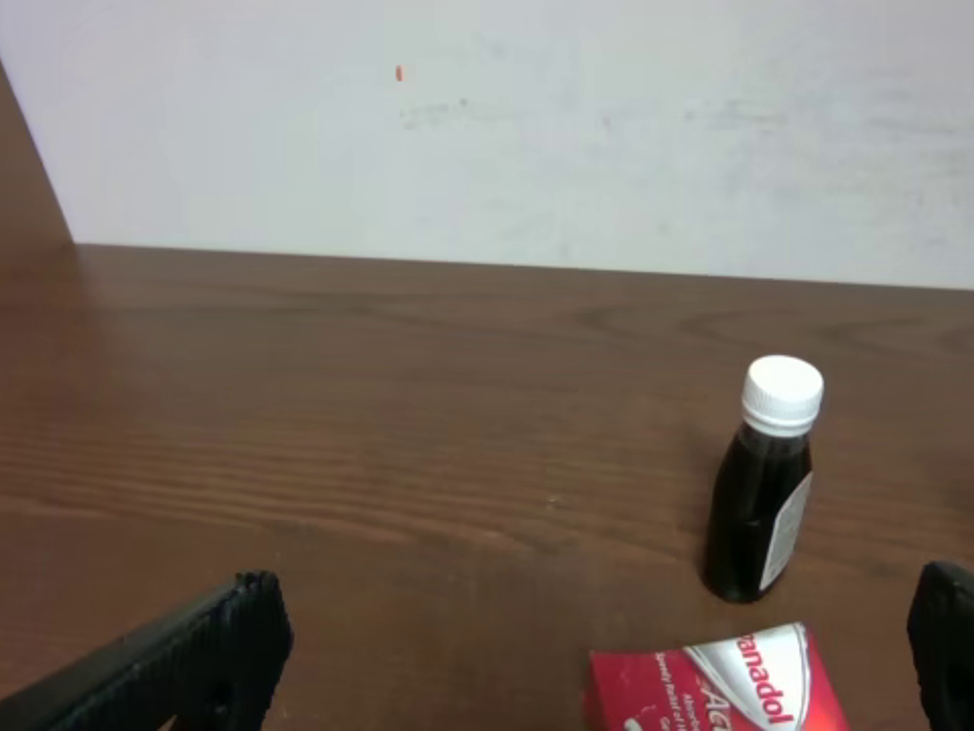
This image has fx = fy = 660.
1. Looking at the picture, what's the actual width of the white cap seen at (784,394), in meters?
Approximately 0.029 meters.
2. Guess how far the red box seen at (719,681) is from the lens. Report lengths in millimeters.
Approximately 229 millimeters.
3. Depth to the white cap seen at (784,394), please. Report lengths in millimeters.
Approximately 253 millimeters.
